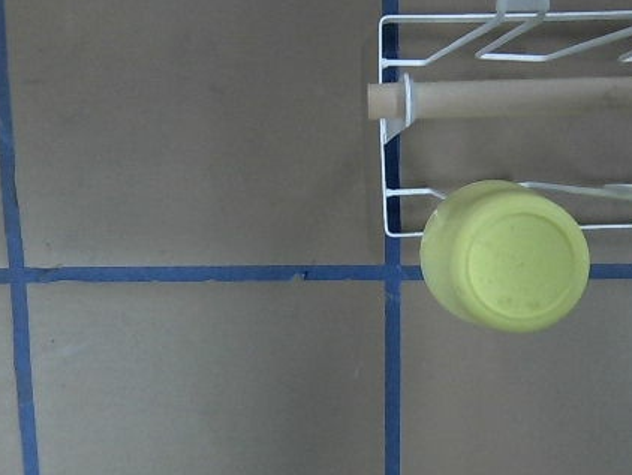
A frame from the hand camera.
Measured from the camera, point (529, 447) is 44.3 cm away.
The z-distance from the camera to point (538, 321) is 27.6 cm.
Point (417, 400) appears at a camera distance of 44.5 cm.
